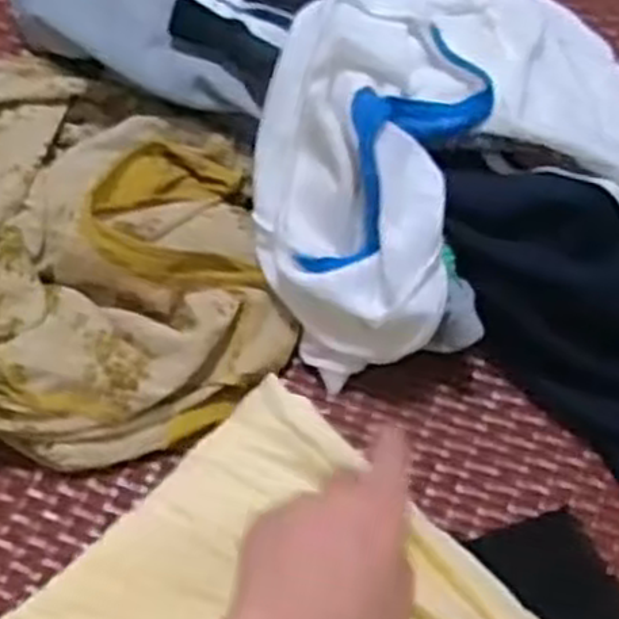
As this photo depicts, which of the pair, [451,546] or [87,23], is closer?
[451,546]

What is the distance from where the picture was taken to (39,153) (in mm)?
645

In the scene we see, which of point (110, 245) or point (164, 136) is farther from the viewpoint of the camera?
point (164, 136)

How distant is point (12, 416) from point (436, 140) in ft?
0.944

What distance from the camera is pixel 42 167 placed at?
63.9 centimetres

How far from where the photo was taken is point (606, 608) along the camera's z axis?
521mm

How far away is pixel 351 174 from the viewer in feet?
1.859

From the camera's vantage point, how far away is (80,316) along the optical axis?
567 millimetres

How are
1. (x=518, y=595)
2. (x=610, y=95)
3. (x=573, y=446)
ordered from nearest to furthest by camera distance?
(x=518, y=595) → (x=573, y=446) → (x=610, y=95)

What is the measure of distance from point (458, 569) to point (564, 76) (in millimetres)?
322

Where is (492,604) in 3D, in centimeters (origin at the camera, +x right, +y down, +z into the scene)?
(9.9, 16.0, 51.6)

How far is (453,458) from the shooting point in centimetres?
58.6

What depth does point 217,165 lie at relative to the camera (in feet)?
2.095

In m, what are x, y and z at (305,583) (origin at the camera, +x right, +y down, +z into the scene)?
(-0.002, 0.119, 0.414)

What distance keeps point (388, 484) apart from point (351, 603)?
65mm

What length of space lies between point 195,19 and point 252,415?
25.5 cm

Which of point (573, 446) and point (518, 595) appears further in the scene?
point (573, 446)

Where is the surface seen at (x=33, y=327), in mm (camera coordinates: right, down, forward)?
(-158, 11, 553)

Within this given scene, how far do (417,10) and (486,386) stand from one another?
23.7cm

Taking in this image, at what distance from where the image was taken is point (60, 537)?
55.6cm

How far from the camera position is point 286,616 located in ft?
1.311

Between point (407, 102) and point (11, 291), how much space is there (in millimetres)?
262

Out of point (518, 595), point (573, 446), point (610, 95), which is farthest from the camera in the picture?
point (610, 95)
